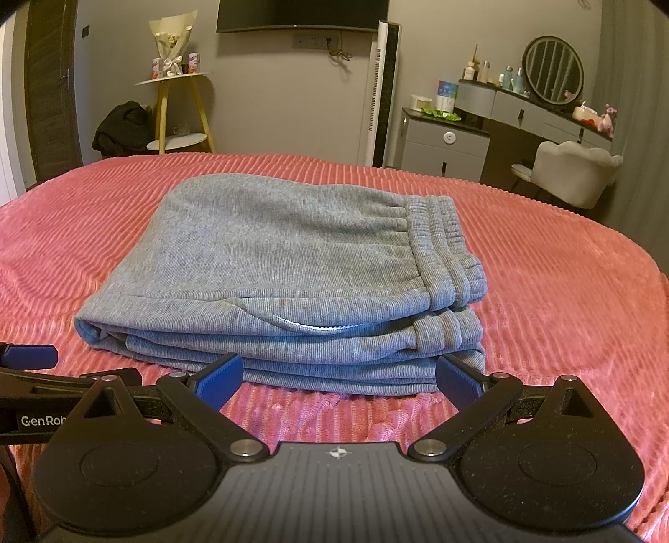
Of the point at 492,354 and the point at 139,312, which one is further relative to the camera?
the point at 492,354

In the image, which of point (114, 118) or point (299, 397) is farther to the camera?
point (114, 118)

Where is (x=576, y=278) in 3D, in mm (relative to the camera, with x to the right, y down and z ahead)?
(368, -8, 384)

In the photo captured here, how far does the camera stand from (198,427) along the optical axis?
0.058 meters

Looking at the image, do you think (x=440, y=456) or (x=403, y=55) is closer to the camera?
(x=440, y=456)

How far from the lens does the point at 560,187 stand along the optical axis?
1062 mm

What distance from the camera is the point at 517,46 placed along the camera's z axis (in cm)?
112.2

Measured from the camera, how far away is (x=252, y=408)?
16.9 centimetres

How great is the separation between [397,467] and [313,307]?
124mm

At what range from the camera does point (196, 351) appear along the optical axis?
0.566 feet

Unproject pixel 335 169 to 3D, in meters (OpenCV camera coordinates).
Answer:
(-0.011, -0.237, 0.616)

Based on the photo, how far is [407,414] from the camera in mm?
177

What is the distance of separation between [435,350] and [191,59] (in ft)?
6.001

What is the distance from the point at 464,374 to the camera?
98 mm

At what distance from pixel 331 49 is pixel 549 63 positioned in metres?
1.279

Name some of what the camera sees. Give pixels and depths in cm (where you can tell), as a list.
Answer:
- round mirror (551, 69)
- bedspread (564, 292): 35.4 cm
- white chair (573, 171): 98.7 cm
- yellow side table (163, 117): 135.8 cm
- grey dresser (447, 141): 122.2 cm

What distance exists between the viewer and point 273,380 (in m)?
0.181

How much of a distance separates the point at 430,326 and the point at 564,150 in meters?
1.321
